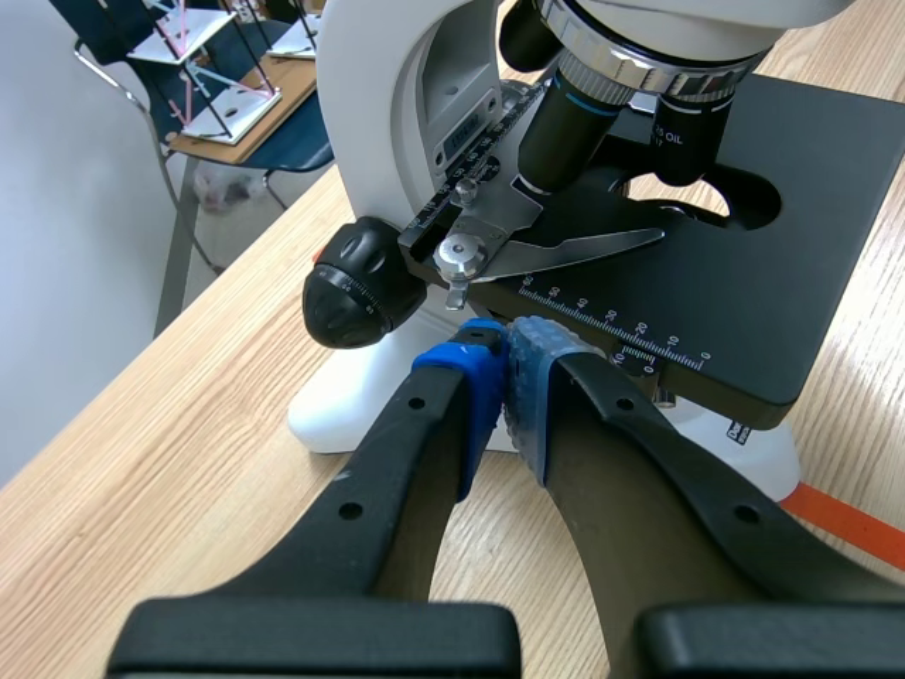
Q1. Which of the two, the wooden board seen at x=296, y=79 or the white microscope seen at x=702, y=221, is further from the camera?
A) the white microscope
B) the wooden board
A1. B) the wooden board

